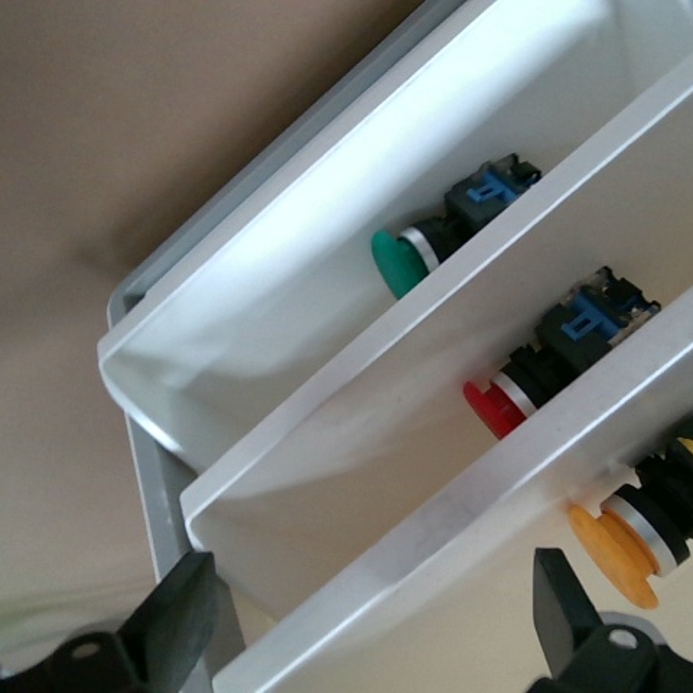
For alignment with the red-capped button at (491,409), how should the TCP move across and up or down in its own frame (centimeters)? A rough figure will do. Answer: right by 4 centimeters; up by 4 centimeters
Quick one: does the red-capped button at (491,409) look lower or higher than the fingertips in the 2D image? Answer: higher
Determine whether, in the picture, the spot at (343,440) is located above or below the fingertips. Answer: above
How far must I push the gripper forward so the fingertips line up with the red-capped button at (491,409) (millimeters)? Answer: approx. 53 millimeters
